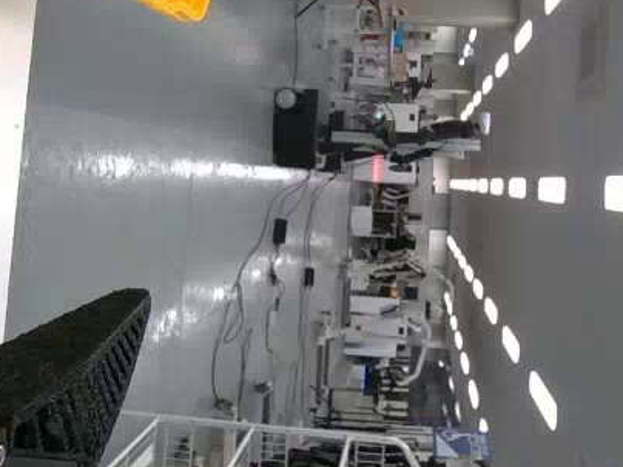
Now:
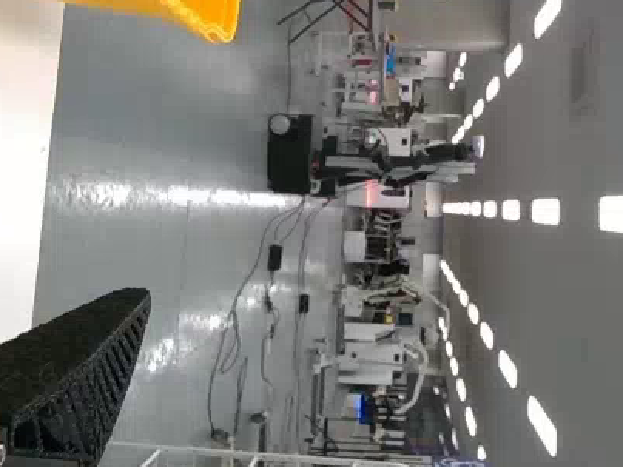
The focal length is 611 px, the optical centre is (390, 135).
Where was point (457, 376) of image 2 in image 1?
[461, 350]
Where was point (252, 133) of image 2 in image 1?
[257, 107]
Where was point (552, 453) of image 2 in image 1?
[552, 427]
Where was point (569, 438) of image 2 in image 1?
[570, 412]
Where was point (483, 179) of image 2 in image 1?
[489, 156]
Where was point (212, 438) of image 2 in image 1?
[216, 407]
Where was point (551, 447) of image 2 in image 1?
[550, 421]
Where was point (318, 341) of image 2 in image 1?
[324, 313]
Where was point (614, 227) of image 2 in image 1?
[619, 206]
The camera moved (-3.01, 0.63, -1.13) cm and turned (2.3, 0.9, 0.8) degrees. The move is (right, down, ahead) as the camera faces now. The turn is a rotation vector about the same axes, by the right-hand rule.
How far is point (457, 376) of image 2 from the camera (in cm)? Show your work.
In image 1: (461, 350)
Lens distortion: small
With the camera's turn undone = (461, 350) rotated by (-2.3, -0.9, -0.8) degrees = (455, 377)
Parallax in x = 455 - 457 = -2 px, too small to triangulate
Depth by eye ≈ 919.1 cm
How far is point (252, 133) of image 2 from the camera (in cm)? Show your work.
In image 1: (257, 107)
Lens distortion: small
With the camera's turn undone = (257, 107) rotated by (-2.3, -0.9, -0.8) degrees = (247, 133)
Parallax in x = 247 - 252 = -5 px, too small to triangulate
Depth by eye ≈ 405.2 cm
